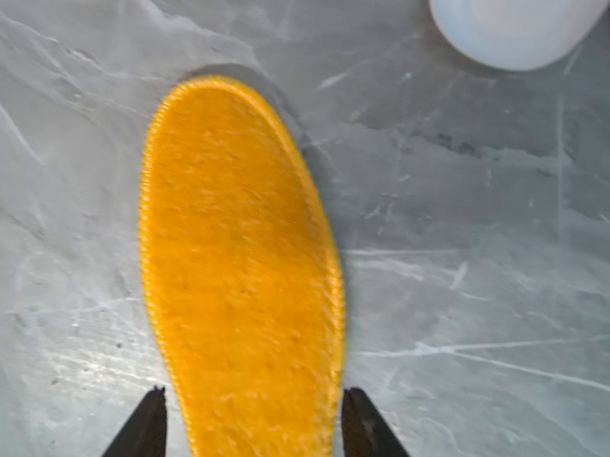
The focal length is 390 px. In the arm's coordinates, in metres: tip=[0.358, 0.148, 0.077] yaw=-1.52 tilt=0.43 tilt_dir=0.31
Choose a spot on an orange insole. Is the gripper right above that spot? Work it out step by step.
Orange insole: pixel (237, 249)
Going straight down, the gripper lands at: (274, 318)
Offset right in the image ≈ -0.016 m
Offset up in the image ≈ 0.026 m
Image right, in the arm's axes = (cos(yaw), sin(yaw)) = (cos(-1.52), sin(-1.52)) = (0.051, -0.999)
Image up, in the arm's axes = (-sin(yaw), cos(yaw)) = (0.999, 0.051)
Move = offset right * image right + offset up * image up = -0.016 * (0.051, -0.999) + 0.026 * (0.999, 0.051) = (0.025, 0.017) m
New position = tip + move = (0.358, 0.148) + (0.025, 0.017) = (0.383, 0.165) m
Distance to move = sqrt(0.025^2 + 0.017^2) = 0.030 m
Lined up (within 0.02 m)? 0.030 >= 0.02, so no
